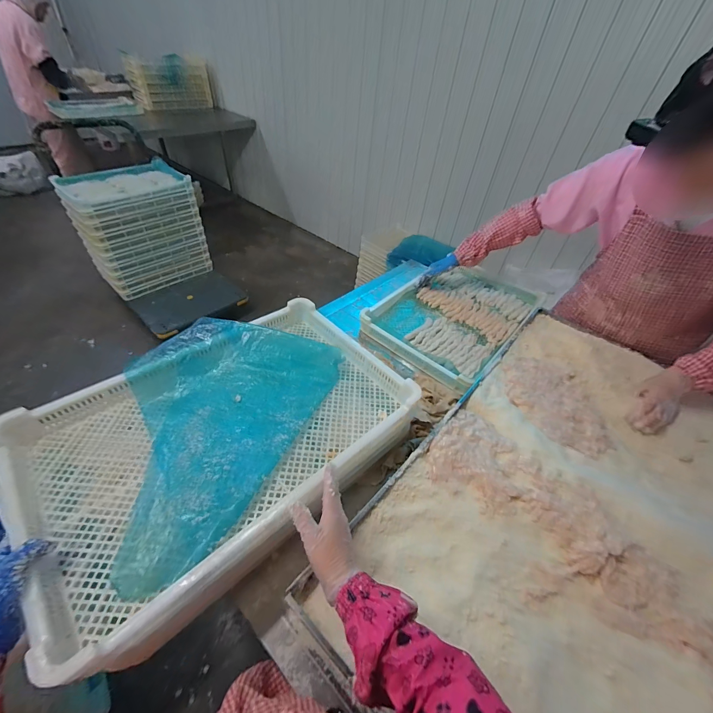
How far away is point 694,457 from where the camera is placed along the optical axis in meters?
0.746

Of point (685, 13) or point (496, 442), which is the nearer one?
point (496, 442)

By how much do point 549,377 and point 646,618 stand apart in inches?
18.72

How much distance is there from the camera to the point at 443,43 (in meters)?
1.838

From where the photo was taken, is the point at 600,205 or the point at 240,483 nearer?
the point at 240,483

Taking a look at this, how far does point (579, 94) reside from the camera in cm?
157.9

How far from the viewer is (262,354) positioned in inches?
27.38

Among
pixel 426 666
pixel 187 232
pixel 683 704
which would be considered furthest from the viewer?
pixel 187 232

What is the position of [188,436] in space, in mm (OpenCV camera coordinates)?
(-290, 138, 555)

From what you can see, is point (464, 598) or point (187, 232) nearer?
point (464, 598)

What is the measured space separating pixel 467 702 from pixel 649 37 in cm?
226.9

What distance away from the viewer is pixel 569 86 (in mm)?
1579

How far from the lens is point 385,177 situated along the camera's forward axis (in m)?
2.523

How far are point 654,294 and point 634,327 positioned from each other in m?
0.110

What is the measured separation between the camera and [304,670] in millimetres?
464

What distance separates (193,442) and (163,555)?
0.170 metres

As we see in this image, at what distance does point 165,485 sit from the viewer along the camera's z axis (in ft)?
1.618

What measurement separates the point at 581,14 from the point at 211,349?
6.985 ft

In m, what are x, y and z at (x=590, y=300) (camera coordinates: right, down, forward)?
(0.729, -0.175, 1.002)

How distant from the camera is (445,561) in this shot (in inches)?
20.89

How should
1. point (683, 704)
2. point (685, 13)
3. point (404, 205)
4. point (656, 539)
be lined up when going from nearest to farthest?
1. point (683, 704)
2. point (656, 539)
3. point (685, 13)
4. point (404, 205)

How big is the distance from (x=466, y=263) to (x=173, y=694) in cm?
167.1

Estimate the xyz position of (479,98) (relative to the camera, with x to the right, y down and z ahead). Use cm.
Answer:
(70.8, -148.6, 185.0)
